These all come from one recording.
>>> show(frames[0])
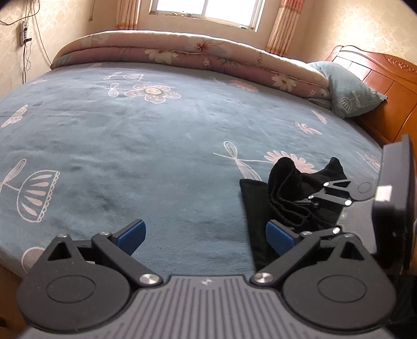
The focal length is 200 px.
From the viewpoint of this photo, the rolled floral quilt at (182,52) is 0.914 meters away.
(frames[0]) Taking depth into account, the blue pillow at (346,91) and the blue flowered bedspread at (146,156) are 1.264 meters apart.
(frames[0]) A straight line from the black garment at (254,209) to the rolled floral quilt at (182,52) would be 0.992 meters long.
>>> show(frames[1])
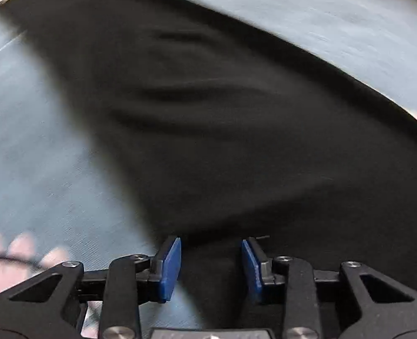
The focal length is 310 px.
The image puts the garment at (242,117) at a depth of 0.201 meters.
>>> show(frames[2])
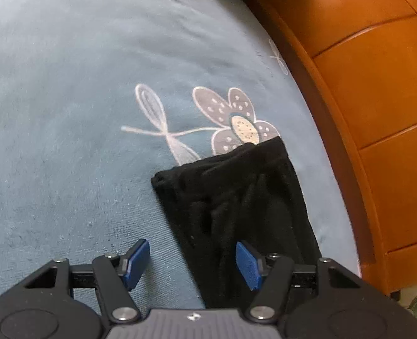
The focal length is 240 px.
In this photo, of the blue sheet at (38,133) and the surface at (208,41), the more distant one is the surface at (208,41).
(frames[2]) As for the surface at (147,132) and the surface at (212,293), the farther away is the surface at (147,132).
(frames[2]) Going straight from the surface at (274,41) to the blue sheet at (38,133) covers 0.658 meters.
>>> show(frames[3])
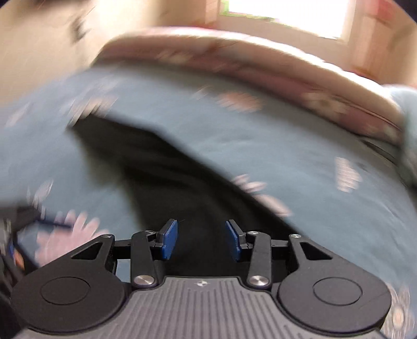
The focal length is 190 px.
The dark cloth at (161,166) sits 0.355 meters from the camera.
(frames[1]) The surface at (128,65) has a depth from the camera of 0.226 meters.
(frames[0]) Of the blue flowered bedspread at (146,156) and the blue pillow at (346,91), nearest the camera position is the blue flowered bedspread.
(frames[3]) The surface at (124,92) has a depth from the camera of 0.599 meters.
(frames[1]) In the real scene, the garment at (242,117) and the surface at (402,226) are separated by 0.124 meters, point to point.
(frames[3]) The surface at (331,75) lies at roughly 0.533 meters from the camera.
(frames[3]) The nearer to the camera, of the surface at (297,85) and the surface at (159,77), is the surface at (297,85).
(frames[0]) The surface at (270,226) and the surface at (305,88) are 1.195 meters apart.
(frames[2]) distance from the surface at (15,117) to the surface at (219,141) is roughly 0.214 meters
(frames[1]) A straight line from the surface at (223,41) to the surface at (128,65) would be 0.081 meters long.
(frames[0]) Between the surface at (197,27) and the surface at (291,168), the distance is 2.522 meters.
